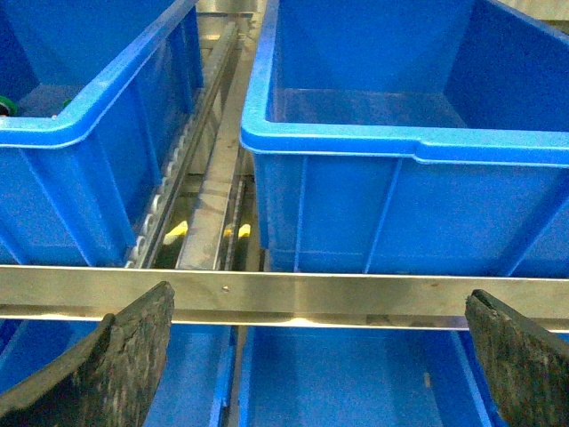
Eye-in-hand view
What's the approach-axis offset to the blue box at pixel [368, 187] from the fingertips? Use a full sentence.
The forward offset of the blue box at pixel [368, 187] from the gripper's fingertips along the approach axis is 15.0 centimeters.

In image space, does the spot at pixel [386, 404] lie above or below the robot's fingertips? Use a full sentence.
In the picture, the spot at pixel [386, 404] is below the robot's fingertips.

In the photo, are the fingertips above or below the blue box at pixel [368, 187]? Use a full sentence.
The fingertips appear below the blue box at pixel [368, 187] in the photo.

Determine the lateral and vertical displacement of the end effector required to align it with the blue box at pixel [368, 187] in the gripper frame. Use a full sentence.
The in-plane displacement from the gripper axis to the blue box at pixel [368, 187] amounts to 5.1 centimeters to the right and 3.7 centimeters down.

